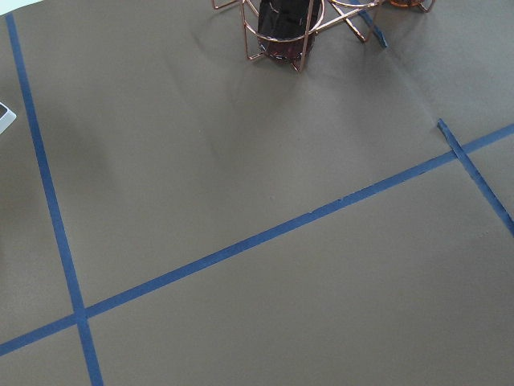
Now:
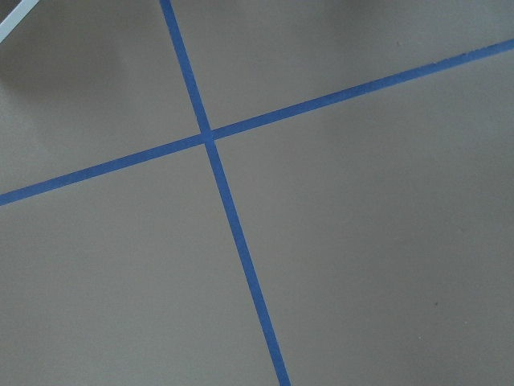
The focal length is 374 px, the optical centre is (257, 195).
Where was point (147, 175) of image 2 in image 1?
[14, 366]
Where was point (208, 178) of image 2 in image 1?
[79, 363]
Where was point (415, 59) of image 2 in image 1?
[290, 210]
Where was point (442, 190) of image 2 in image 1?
[338, 349]
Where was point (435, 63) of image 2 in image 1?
[311, 212]
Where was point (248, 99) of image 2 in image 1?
[123, 271]
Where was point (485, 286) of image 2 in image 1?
out of view
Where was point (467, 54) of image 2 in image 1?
[341, 199]
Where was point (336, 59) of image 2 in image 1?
[211, 221]
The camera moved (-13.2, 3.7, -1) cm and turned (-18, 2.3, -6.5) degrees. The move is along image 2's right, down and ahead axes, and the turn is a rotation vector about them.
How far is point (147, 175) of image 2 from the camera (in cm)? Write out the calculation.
Match in image 1: (14, 366)
Lens distortion: small
With the camera's turn undone = (14, 366) rotated by (18, -2.3, 6.5) degrees = (1, 214)
Parallax in x = 1 − 147 = -146 px
Pixels from centre = 1 − 257 = -256 px
Depth = (focal length × move right − pixels from centre × move ahead) ÷ parallax = (374 × (-13.2) − (-256) × (-1)) ÷ (-146) = (-4936.8 − 256) ÷ (-146) = -5192.8 ÷ (-146) = 35.6 cm
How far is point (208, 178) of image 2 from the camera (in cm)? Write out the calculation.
Match in image 1: (79, 363)
Lens distortion: small
With the camera's turn undone = (79, 363) rotated by (18, -2.3, 6.5) degrees = (64, 218)
Parallax in x = 64 − 208 = -144 px
Pixels from centre = 64 − 257 = -193 px
Depth = (focal length × move right − pixels from centre × move ahead) ÷ parallax = (374 × (-13.2) − (-193) × (-1)) ÷ (-144) = (-4936.8 − 193) ÷ (-144) = -5129.8 ÷ (-144) = 35.6 cm
